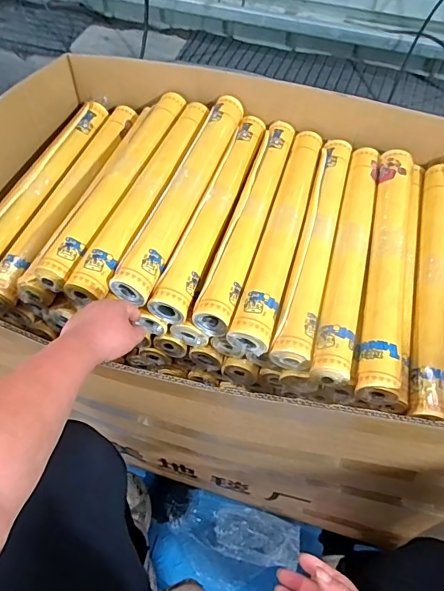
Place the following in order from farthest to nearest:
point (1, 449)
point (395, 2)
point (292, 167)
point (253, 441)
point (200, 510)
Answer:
1. point (395, 2)
2. point (200, 510)
3. point (292, 167)
4. point (253, 441)
5. point (1, 449)

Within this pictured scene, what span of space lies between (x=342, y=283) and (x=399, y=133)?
1.248 ft

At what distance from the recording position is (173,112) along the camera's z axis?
3.046 feet

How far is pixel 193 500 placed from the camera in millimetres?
1014

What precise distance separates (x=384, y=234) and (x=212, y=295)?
31.8cm

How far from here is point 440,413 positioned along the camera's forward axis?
66.0 centimetres

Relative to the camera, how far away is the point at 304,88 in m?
0.91

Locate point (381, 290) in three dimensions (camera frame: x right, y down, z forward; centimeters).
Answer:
(25.0, -0.8, 71.9)

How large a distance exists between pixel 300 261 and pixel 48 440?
48.3cm

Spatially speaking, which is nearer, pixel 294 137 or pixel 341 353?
pixel 341 353

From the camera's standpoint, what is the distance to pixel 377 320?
695 mm

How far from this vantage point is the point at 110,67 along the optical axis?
0.95 metres

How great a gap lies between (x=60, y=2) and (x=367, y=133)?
135.5cm

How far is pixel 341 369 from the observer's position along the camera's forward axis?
634mm

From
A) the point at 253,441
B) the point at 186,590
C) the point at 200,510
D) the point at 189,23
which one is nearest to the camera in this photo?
the point at 186,590

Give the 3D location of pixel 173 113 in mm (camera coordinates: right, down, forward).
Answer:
(-97, -367, 925)

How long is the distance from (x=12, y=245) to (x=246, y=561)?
76.4 centimetres

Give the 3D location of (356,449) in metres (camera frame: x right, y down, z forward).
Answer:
(0.179, 0.206, 0.611)

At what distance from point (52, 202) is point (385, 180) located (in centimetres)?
61.7

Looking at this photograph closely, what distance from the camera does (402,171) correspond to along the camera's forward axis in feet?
2.75

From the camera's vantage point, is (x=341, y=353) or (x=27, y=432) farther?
(x=341, y=353)

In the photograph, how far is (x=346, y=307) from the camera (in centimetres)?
70.7
